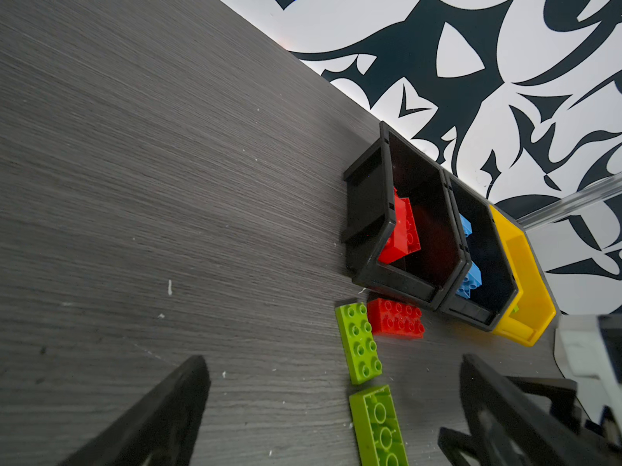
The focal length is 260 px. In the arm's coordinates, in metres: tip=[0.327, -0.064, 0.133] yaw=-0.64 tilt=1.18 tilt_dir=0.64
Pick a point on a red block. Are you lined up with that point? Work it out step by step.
Red block: at (392, 317)
Going straight down, the gripper lands at: (224, 397)
Offset right in the image: about 0.153 m
Offset up in the image: about 0.070 m
Image right, in the arm's axes = (cos(yaw), sin(yaw)) = (cos(-0.64), sin(-0.64)) = (0.802, -0.597)
Image up, in the arm's axes = (-sin(yaw), cos(yaw)) = (0.597, 0.802)
Move = offset right * image right + offset up * image up = 0.153 * (0.802, -0.597) + 0.070 * (0.597, 0.802) = (0.164, -0.035) m
Goal = tip + move = (0.327, -0.064) + (0.164, -0.035) = (0.491, -0.099) m
Length of the move = sqrt(0.164^2 + (-0.035)^2) = 0.168 m
Lined up (within 0.02 m)? 0.168 >= 0.02, so no
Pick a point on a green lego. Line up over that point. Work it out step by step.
Green lego: at (364, 364)
Going straight down, the gripper lands at: (224, 397)
Offset right in the image: about 0.119 m
Offset up in the image: about 0.028 m
Image right, in the arm's axes = (cos(yaw), sin(yaw)) = (cos(-0.64), sin(-0.64)) = (0.802, -0.597)
Image up, in the arm's axes = (-sin(yaw), cos(yaw)) = (0.597, 0.802)
Move = offset right * image right + offset up * image up = 0.119 * (0.802, -0.597) + 0.028 * (0.597, 0.802) = (0.112, -0.049) m
Goal = tip + move = (0.327, -0.064) + (0.112, -0.049) = (0.439, -0.113) m
Length of the move = sqrt(0.112^2 + (-0.049)^2) = 0.122 m
Lined up before moving (within 0.02 m)? 0.122 >= 0.02, so no
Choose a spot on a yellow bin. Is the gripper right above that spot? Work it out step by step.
Yellow bin: at (522, 326)
Going straight down, the gripper lands at: (224, 397)
Offset right in the image: about 0.409 m
Offset up in the image: about 0.095 m
Image right, in the arm's axes = (cos(yaw), sin(yaw)) = (cos(-0.64), sin(-0.64)) = (0.802, -0.597)
Image up, in the arm's axes = (-sin(yaw), cos(yaw)) = (0.597, 0.802)
Move = offset right * image right + offset up * image up = 0.409 * (0.802, -0.597) + 0.095 * (0.597, 0.802) = (0.385, -0.168) m
Goal = tip + move = (0.327, -0.064) + (0.385, -0.168) = (0.712, -0.232) m
Length of the move = sqrt(0.385^2 + (-0.168)^2) = 0.420 m
Lined up (within 0.02 m)? 0.420 >= 0.02, so no
